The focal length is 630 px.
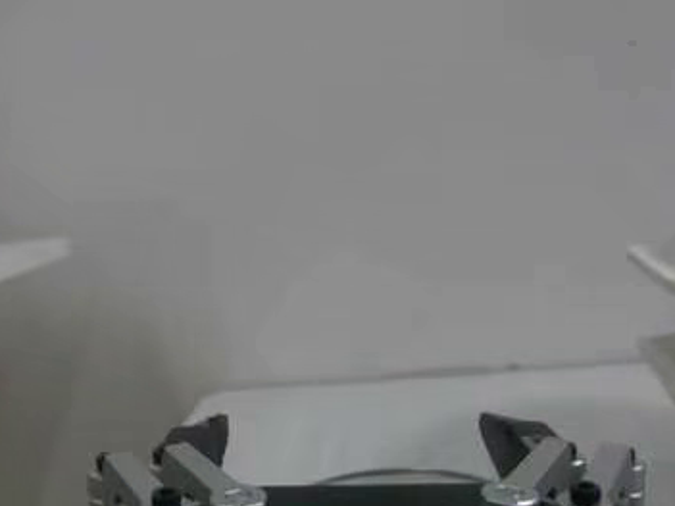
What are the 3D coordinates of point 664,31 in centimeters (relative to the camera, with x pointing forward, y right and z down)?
(60.9, 30.9, -20.9)

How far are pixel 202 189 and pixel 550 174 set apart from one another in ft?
1.210

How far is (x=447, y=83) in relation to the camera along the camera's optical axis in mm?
645

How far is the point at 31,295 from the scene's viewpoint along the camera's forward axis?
0.752 metres

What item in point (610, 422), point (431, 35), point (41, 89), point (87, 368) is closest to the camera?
point (610, 422)

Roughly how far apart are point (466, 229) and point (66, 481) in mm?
597

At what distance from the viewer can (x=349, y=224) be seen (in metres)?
0.686

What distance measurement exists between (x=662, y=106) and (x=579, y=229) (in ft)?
0.457

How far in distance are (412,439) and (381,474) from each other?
0.204ft

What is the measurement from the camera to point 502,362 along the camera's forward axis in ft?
2.277

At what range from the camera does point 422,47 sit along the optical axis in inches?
25.24

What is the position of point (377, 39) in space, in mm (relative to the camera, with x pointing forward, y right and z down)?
(645, 40, -214)

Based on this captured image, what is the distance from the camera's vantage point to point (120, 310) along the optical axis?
0.740 m

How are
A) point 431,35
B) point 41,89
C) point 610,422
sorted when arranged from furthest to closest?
point 41,89 → point 431,35 → point 610,422

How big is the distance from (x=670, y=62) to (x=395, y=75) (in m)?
0.262

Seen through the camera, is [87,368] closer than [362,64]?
No

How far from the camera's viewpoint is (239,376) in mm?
737

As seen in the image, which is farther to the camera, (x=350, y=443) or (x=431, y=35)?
(x=431, y=35)

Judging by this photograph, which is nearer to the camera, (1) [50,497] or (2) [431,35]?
(2) [431,35]

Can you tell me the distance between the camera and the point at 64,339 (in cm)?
75.7

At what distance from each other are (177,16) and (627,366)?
23.46 inches

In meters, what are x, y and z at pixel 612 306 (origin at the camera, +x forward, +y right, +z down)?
(0.667, 0.288, 0.057)

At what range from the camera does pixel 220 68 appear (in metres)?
0.671
